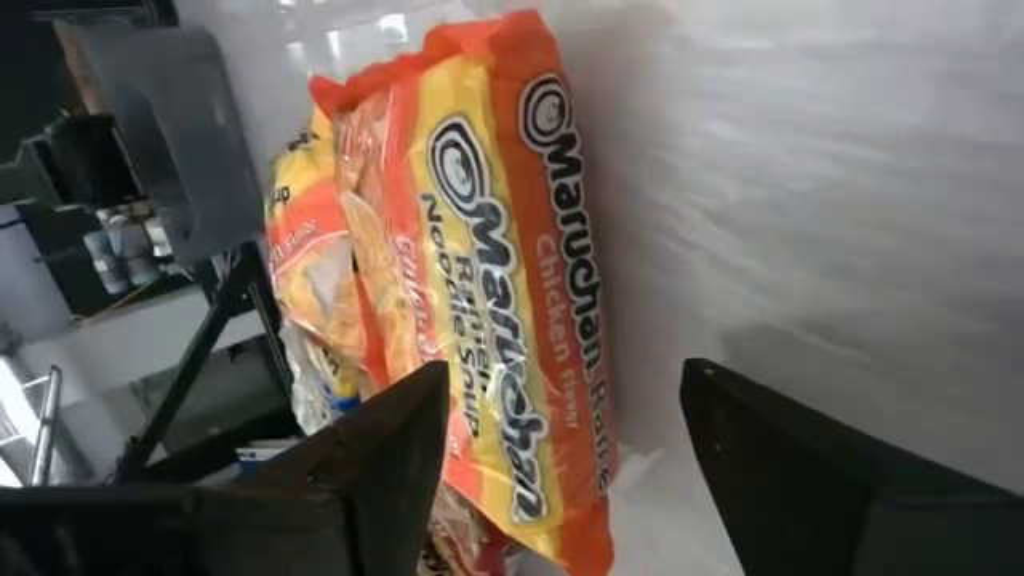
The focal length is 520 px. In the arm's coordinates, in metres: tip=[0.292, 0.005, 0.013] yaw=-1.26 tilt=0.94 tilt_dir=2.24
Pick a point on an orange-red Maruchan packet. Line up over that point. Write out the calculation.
Orange-red Maruchan packet: at (460, 160)
Going straight down, the gripper lands at: (563, 379)
Error right in the picture ≈ -0.027 m
Error up in the picture ≈ 0.041 m
Picture right, in the arm's axes = (cos(yaw), sin(yaw)) = (cos(-1.26), sin(-1.26)) = (0.306, -0.952)
Picture up, in the arm's axes = (-sin(yaw), cos(yaw)) = (0.952, 0.306)
Move = error right * picture right + error up * picture up = -0.027 * (0.306, -0.952) + 0.041 * (0.952, 0.306) = (0.031, 0.038) m
Target = tip + move = (0.292, 0.005) + (0.031, 0.038) = (0.323, 0.043) m
Distance to move = sqrt(0.031^2 + 0.038^2) = 0.049 m
Lined up to begin with (within 0.02 m)? 0.049 >= 0.02, so no
